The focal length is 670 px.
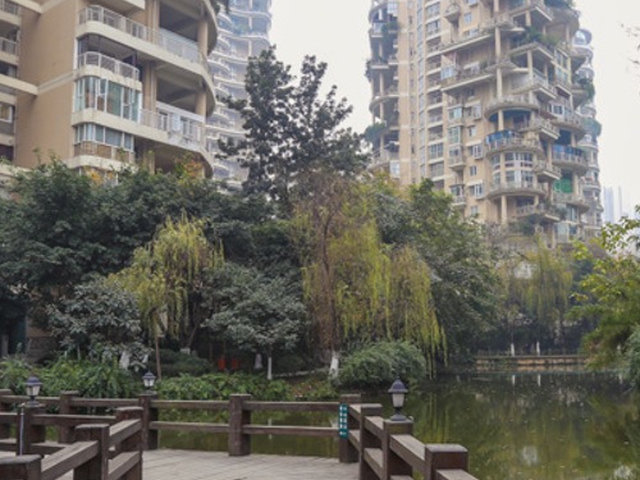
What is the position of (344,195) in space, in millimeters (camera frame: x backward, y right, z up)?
(-19285, 786, 1249)

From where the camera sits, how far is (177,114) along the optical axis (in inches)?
1084

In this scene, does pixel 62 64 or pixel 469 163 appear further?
pixel 469 163

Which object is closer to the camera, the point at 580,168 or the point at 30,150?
the point at 30,150

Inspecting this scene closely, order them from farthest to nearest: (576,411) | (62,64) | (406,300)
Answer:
(62,64) → (406,300) → (576,411)

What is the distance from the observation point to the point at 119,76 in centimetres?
2579

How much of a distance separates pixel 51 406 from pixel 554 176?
128 feet

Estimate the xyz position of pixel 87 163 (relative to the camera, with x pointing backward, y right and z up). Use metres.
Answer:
(-24.28, -7.60, 2.50)

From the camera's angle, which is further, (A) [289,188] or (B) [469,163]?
(B) [469,163]

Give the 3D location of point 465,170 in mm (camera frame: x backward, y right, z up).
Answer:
(-47891, 10608, 4986)

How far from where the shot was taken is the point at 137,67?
90.8 ft

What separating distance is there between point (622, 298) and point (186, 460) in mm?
11560

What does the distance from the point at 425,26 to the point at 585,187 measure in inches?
757

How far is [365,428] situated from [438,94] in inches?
1945

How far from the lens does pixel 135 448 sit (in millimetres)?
6239

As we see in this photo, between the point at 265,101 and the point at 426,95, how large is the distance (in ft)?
97.3

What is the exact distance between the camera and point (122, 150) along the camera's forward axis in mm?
25310

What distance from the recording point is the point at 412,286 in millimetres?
18121

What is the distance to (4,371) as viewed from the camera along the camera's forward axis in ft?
49.1

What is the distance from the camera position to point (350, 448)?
6.83 metres

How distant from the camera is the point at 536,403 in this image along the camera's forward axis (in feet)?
52.6

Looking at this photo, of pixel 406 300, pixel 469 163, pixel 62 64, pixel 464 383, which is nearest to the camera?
pixel 406 300

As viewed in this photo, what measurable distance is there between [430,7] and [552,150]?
1620cm
